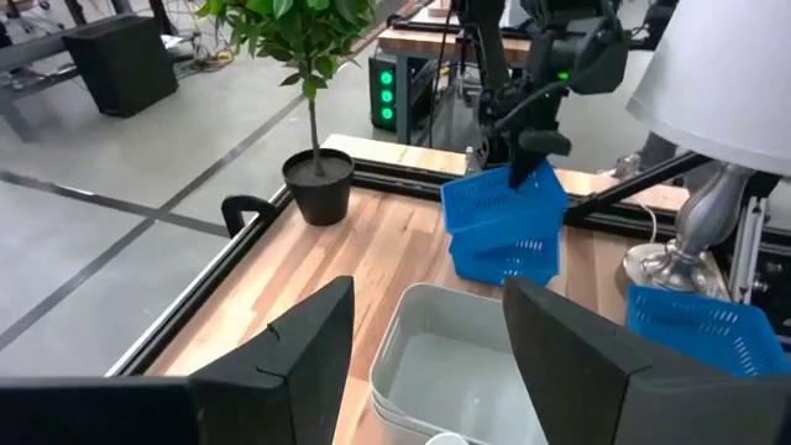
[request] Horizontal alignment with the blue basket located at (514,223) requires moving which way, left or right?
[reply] right
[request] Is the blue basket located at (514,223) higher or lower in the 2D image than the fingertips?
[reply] higher
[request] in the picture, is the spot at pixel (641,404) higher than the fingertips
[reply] no
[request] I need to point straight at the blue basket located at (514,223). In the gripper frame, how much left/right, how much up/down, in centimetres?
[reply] 13.5 cm right and 11.4 cm down
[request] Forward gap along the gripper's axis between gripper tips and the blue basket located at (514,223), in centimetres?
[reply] 37.9 cm
